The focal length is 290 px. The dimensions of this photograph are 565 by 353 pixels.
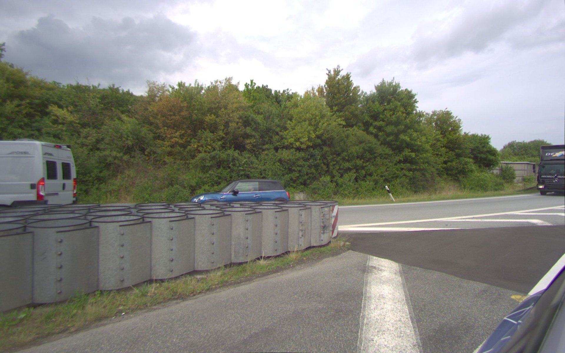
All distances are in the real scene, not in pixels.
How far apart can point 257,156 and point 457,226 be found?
13.8 m

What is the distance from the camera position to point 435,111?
30374 mm

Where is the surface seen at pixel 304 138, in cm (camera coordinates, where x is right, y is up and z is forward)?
(174, 225, 1965)

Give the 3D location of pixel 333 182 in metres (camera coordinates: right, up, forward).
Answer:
(3.79, -0.61, 20.15)

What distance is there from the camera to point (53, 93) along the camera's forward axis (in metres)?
19.5

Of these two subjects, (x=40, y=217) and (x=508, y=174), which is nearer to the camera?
(x=40, y=217)

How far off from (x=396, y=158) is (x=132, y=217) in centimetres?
2192

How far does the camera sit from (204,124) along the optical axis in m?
20.3

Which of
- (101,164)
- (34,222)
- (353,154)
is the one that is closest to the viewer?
(34,222)

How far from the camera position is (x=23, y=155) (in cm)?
801

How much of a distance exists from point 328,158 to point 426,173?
10265mm

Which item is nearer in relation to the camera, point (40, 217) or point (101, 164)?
point (40, 217)

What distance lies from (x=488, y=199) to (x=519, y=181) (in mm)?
23784

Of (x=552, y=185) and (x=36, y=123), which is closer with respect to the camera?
(x=36, y=123)

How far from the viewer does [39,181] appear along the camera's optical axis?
807 cm

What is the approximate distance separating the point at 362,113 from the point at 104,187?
2180 centimetres

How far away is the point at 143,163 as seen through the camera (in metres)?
18.1

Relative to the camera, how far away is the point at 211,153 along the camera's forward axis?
60.2 ft

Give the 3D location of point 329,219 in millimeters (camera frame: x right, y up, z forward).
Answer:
(1722, -1524, 9894)

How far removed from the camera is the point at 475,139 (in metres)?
30.9

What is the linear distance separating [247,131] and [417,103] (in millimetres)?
14064

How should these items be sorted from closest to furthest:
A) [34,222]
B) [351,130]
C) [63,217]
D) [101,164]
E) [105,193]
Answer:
[34,222]
[63,217]
[105,193]
[101,164]
[351,130]

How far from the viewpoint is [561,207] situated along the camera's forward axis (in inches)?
522
